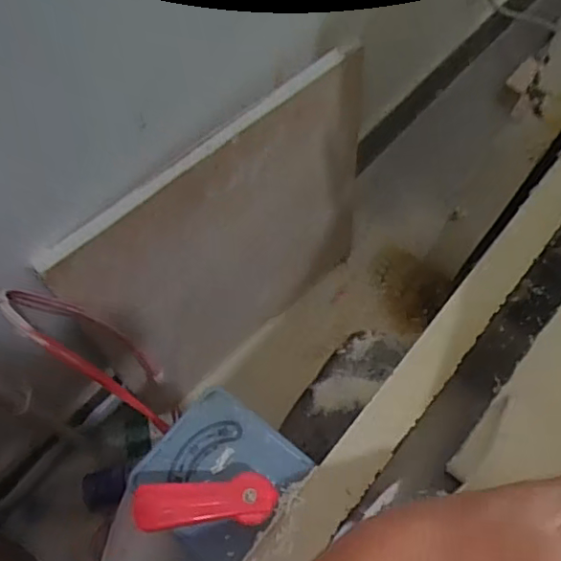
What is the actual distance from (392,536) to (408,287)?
2.822ft

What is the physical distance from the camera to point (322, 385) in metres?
0.615

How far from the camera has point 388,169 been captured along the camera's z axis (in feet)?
3.979

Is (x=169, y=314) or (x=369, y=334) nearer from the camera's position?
(x=369, y=334)

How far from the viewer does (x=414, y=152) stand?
1.242 meters

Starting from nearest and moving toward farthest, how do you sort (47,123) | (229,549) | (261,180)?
1. (229,549)
2. (47,123)
3. (261,180)

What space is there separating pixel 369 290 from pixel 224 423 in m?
0.735

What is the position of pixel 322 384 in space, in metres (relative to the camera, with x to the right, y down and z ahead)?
(0.044, 0.111, 0.616)

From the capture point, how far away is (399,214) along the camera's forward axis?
1.208 m

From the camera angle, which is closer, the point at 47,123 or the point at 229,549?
the point at 229,549

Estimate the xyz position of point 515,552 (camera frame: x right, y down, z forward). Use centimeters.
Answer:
(8.8, 10.2, 21.5)

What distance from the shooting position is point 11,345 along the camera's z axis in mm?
649

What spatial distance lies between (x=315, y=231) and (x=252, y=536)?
632mm

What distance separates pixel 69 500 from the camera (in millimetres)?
834

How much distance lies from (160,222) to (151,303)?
5.15 inches

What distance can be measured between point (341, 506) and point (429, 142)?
103.1 cm

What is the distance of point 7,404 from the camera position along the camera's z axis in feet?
2.302

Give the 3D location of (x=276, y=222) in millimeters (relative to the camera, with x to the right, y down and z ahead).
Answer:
(-6, -84, 842)

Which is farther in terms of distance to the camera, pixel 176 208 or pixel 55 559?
pixel 55 559

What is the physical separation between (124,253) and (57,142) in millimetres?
134

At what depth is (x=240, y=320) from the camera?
3.004 ft

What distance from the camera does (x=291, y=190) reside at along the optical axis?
822mm

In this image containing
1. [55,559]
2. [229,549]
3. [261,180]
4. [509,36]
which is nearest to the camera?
[229,549]
